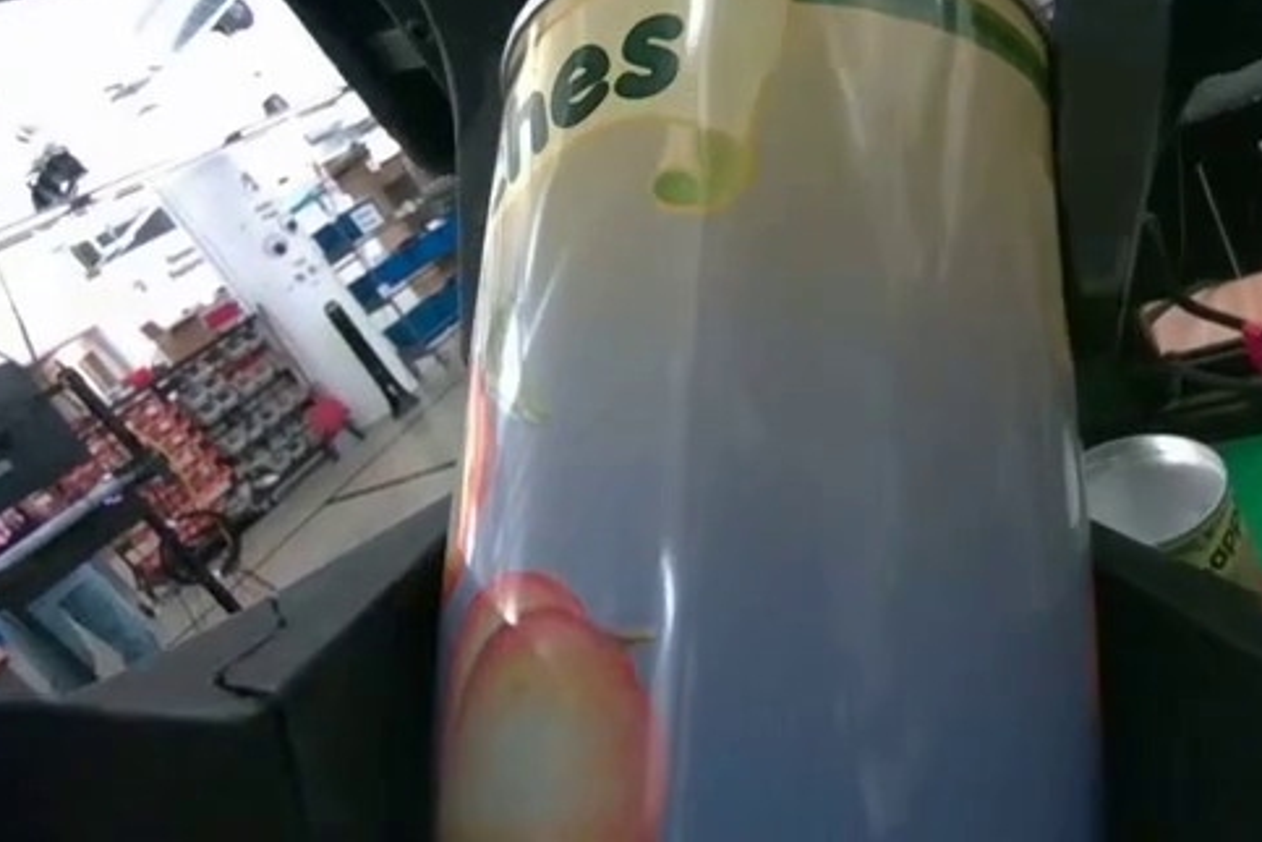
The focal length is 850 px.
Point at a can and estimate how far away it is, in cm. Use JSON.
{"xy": [769, 610], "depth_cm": 6.3}
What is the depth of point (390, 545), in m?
0.09
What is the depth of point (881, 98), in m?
0.07
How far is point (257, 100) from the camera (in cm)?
492.4
